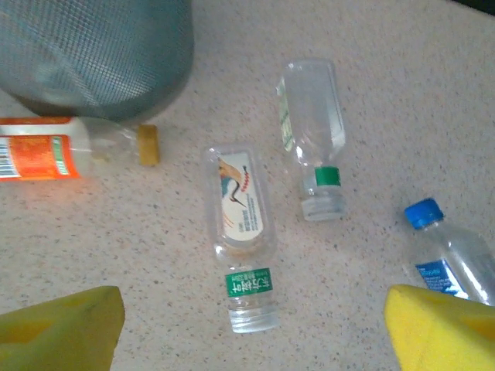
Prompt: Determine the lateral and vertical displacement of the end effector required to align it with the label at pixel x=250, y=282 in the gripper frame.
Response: left: 0.1 centimeters / down: 10.5 centimeters

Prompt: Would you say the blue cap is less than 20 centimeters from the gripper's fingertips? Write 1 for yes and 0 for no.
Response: 0

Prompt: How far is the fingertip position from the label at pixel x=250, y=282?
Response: 15.9 centimeters

